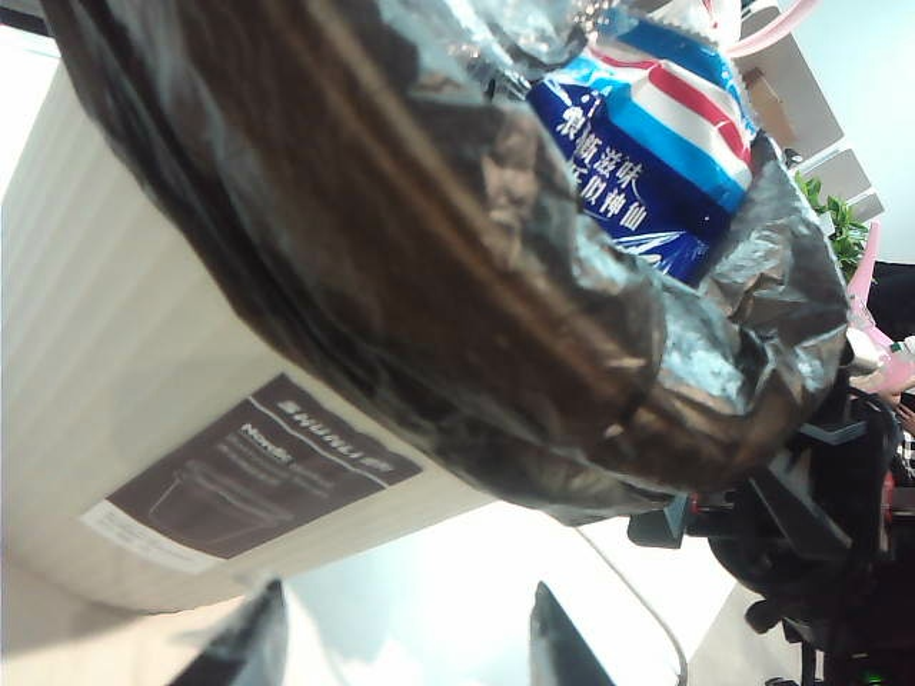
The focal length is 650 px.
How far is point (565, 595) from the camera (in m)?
0.50
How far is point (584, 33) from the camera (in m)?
0.22
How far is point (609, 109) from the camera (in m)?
0.22
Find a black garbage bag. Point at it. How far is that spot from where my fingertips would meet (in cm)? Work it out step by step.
Where the fingertips would meet: pixel (406, 604), depth ~ 9.5 cm
Black garbage bag: pixel (379, 213), depth ~ 9.4 cm
Forward = object depth - fingertip depth = 9.4 - 9.5 = -0.1 cm
Right of the fingertips ~ -0.4 cm
Down from the fingertips ~ -5.7 cm
Total distance = sqrt(forward**2 + right**2 + down**2) = sqrt((-0.1)**2 + (-0.4)**2 + (-5.7)**2) = 5.7 cm
